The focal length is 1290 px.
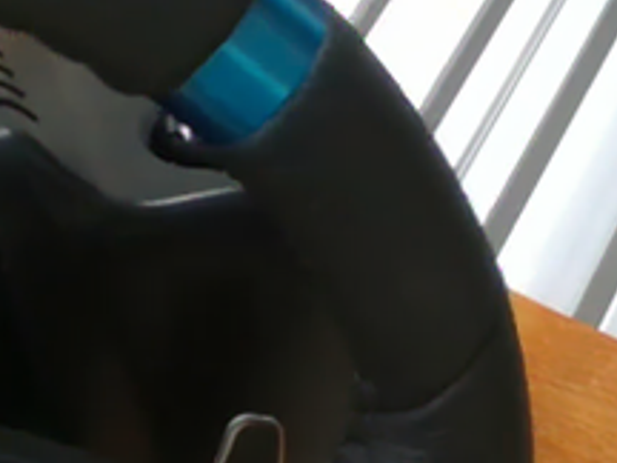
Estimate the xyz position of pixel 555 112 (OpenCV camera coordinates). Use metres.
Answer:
(0.088, -0.042, 0.466)

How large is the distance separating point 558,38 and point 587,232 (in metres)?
0.082

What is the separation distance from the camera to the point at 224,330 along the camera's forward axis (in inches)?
11.89

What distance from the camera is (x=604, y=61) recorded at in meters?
0.479

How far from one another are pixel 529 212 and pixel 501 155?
0.024m

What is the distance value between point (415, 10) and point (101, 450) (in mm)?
241

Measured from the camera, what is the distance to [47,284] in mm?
278

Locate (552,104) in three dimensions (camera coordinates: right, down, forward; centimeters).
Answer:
(8.7, -4.5, 46.8)

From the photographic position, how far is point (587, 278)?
0.433 metres

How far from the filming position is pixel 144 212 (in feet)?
0.917

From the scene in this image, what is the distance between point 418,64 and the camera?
472 mm

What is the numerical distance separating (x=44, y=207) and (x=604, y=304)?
223 millimetres

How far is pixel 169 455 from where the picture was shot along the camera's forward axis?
0.314 m

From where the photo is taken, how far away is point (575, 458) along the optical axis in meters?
0.398

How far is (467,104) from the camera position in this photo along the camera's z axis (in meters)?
0.465

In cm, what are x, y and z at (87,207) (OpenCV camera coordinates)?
(-4.7, -0.5, 27.4)
